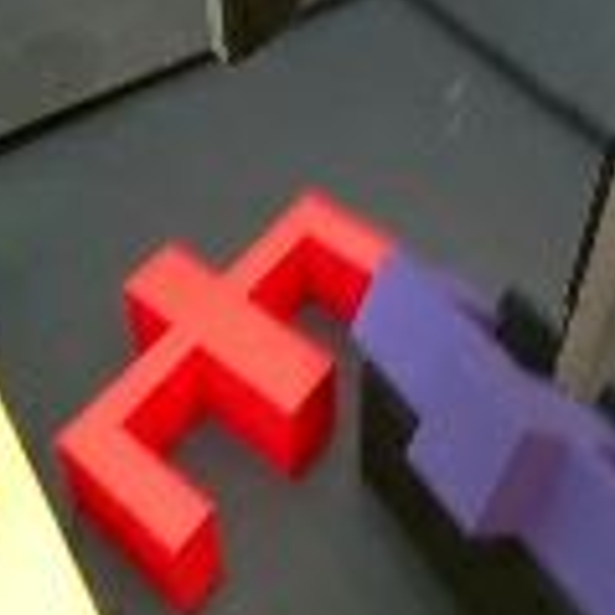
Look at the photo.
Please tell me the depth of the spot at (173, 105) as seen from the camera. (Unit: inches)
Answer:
Close to 20.4in.
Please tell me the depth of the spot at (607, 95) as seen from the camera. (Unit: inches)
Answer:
Close to 18.8in.
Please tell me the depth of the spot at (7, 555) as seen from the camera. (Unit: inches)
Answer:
Close to 10.3in.
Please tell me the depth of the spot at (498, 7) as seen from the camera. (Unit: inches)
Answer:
Close to 21.2in.
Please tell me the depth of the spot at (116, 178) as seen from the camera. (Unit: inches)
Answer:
Close to 18.7in.
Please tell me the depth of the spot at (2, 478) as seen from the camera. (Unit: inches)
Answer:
Close to 11.0in.
